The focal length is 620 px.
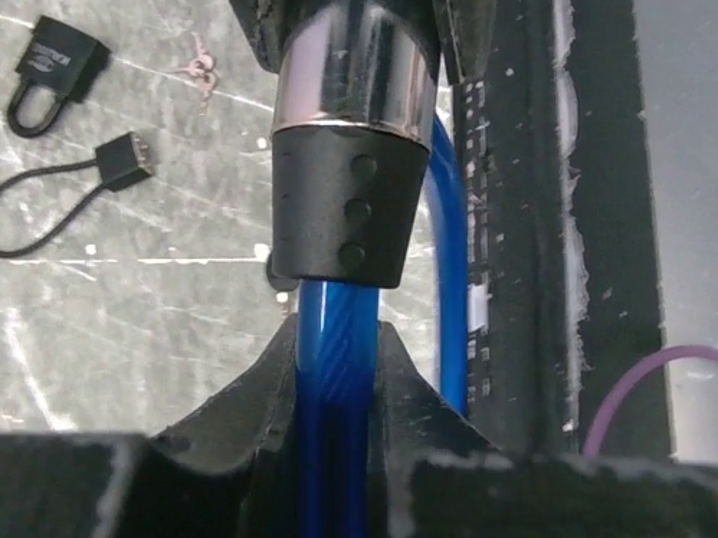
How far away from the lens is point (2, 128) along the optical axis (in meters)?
0.47

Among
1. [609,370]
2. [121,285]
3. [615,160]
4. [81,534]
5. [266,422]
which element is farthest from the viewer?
[121,285]

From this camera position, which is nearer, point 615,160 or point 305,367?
point 305,367

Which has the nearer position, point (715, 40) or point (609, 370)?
point (609, 370)

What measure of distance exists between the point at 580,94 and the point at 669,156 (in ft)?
0.23

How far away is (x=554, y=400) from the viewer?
1.237 ft

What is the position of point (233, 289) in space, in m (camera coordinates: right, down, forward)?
(-0.084, 0.014, 0.423)

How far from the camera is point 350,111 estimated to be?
8.7 cm

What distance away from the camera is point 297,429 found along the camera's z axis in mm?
97

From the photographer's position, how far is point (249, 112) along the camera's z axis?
44.8cm

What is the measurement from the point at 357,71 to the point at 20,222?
44.5 centimetres

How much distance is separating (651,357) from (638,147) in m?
0.14

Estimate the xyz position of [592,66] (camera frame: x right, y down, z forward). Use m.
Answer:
(0.158, -0.137, 0.414)

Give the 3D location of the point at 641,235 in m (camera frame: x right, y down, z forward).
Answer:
(0.179, -0.021, 0.387)

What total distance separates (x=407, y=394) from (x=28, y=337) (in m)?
0.42

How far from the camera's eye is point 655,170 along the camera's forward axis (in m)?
0.39

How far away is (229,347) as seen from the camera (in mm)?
415

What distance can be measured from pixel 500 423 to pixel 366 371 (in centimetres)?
30.8

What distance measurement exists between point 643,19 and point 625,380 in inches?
9.64

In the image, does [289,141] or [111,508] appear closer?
[111,508]

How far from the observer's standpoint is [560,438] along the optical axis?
372mm

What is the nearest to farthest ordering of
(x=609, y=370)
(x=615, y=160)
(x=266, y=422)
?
(x=266, y=422)
(x=609, y=370)
(x=615, y=160)

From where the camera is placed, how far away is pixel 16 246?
45.3 cm
